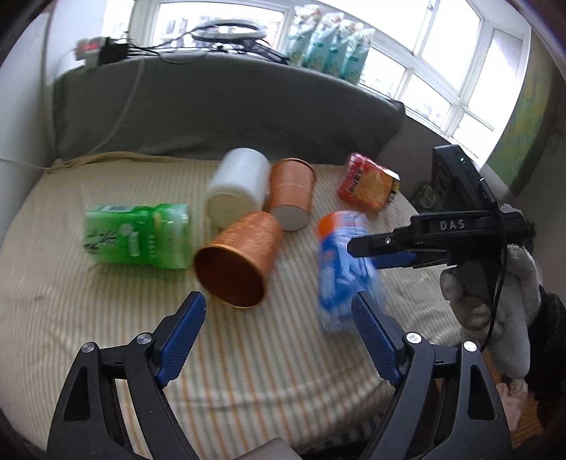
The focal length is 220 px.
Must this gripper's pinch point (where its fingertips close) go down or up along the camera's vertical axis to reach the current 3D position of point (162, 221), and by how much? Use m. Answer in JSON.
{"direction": "up", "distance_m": 0.047}

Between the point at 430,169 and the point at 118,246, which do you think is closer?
the point at 118,246

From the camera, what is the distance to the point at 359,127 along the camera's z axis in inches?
18.17

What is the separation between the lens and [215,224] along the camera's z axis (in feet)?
0.860

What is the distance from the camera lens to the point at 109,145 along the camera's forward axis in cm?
31.7

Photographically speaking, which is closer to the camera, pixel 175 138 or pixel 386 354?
pixel 386 354

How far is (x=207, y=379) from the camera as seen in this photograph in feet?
0.482

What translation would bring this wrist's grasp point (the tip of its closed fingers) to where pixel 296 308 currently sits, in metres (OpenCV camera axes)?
(0.018, 0.041, 0.088)

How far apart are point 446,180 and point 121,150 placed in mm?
528

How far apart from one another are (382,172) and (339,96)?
0.680 ft

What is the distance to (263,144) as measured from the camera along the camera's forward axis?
0.440 m

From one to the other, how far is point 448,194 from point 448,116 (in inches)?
78.88

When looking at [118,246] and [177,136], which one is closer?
[118,246]

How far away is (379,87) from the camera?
111.2 cm

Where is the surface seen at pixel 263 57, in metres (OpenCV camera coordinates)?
(-0.035, -0.377, 0.349)

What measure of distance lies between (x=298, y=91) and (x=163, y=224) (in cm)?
37.0

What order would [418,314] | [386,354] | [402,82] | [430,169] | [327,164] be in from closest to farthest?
[386,354], [418,314], [327,164], [430,169], [402,82]

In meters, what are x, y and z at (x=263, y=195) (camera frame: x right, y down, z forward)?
(-0.019, -0.048, 0.259)

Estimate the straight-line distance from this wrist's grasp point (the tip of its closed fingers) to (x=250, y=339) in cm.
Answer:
8.5

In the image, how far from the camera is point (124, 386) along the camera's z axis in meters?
0.115

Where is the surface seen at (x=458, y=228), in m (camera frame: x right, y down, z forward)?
(0.128, -0.005, 0.117)

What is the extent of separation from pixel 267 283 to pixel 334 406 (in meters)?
0.134

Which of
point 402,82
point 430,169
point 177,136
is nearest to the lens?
point 177,136

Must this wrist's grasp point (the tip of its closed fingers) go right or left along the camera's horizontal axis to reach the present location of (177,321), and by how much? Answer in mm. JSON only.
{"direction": "left", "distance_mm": 45}

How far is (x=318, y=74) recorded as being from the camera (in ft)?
1.171

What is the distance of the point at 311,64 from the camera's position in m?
0.476

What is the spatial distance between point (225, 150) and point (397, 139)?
46.6cm
